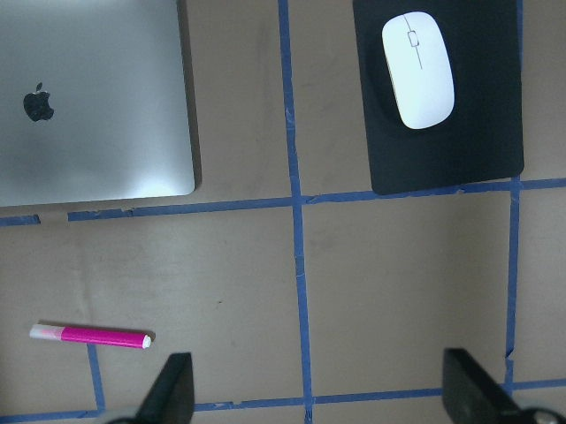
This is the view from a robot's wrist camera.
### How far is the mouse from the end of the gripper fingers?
0.334 metres

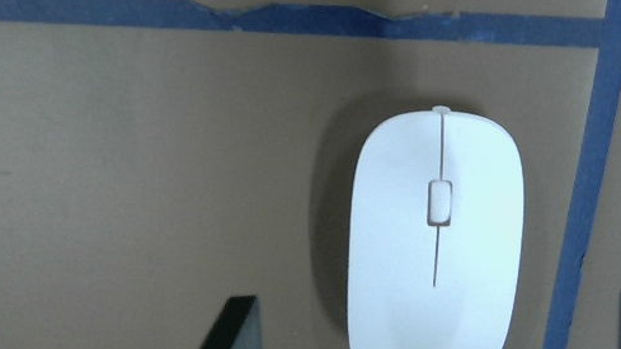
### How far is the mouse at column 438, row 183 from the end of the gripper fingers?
0.039 metres

